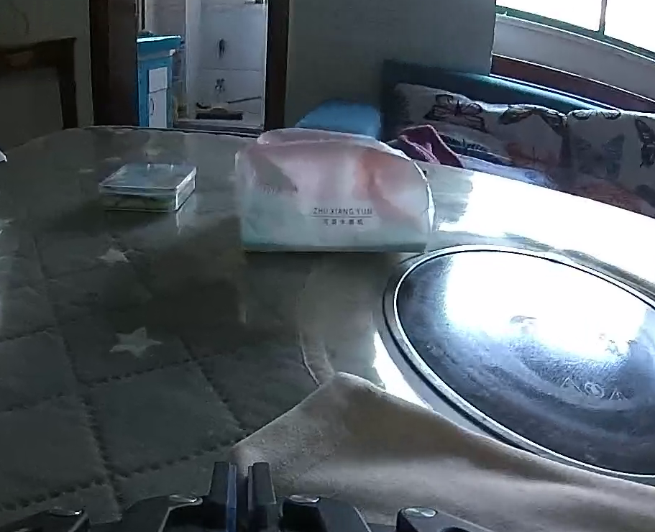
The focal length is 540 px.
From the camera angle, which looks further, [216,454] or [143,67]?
[143,67]

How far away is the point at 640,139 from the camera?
5.713 feet

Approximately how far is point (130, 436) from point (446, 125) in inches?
71.87

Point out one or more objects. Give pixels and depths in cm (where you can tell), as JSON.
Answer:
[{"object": "small clear box", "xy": [147, 185]}, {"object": "black round hob", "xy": [553, 349], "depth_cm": 29.5}]

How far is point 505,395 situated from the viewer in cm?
25.2

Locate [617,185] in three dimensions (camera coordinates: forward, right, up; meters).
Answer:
(1.772, 1.087, 0.330)

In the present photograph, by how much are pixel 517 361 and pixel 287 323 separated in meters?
0.127

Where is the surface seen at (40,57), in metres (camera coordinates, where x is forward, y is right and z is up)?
(2.074, -1.253, 1.011)

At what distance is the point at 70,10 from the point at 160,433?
2622mm

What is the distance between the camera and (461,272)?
365 mm

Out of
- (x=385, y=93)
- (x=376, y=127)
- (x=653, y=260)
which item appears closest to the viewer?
(x=653, y=260)

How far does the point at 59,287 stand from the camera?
0.287 metres

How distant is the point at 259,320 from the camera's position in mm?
279

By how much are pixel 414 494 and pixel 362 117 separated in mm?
1564

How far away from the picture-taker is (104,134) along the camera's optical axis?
63.7 centimetres

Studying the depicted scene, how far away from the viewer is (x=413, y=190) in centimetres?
37.1

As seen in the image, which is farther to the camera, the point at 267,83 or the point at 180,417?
the point at 267,83

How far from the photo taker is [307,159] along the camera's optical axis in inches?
14.18
